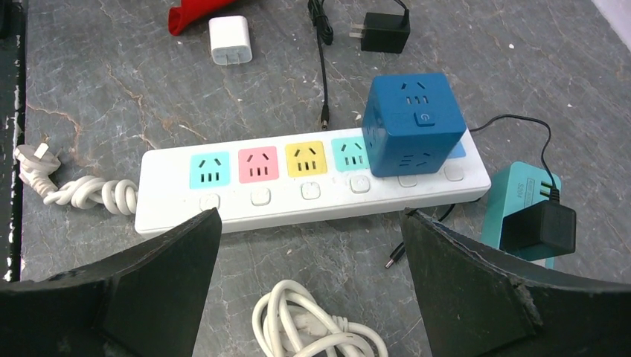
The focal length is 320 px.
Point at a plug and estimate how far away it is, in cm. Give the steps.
Position in the image: (384, 30)
Opposite edges: (358, 31), (409, 31)
Apparent span = 409 - 358 = 51 px
Real span ≈ 5.6 cm
Depth = focal length * real span / apparent span = 320 * 5.6 / 51 = 35.1 cm
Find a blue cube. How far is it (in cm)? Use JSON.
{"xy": [413, 126], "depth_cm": 22.5}
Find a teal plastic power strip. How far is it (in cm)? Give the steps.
Position in the image: (520, 184)
Opposite edges: (483, 224), (539, 168)
Apparent span = sqrt((539 - 483)^2 + (224 - 168)^2) = 79 px
Real span ≈ 7.3 cm
Depth = focal length * real span / apparent span = 320 * 7.3 / 79 = 29.6 cm
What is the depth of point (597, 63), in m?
0.392
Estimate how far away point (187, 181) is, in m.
0.272
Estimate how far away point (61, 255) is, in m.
0.277
